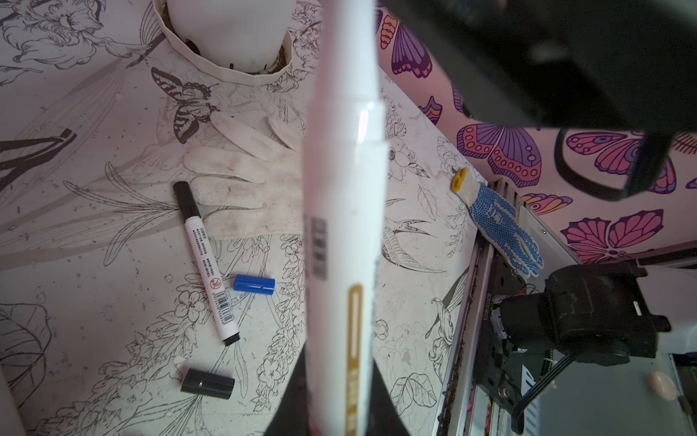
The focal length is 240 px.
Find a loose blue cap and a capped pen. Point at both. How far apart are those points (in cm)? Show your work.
Loose blue cap: at (253, 284), depth ≈ 21.6 cm
Capped pen: at (205, 264), depth ≈ 20.3 cm
Difference across the image ≈ 4.0 cm
Depth difference = 21.6 - 20.3 = 1.3 cm
Straight-line distance = sqrt(difference across the image^2 + depth difference^2) = sqrt(4.0^2 + 1.3^2) = 4.2 cm
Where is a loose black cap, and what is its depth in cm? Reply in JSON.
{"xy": [207, 383], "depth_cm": 17.6}
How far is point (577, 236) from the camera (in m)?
0.523
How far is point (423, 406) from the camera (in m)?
0.259
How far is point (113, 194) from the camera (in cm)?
20.1
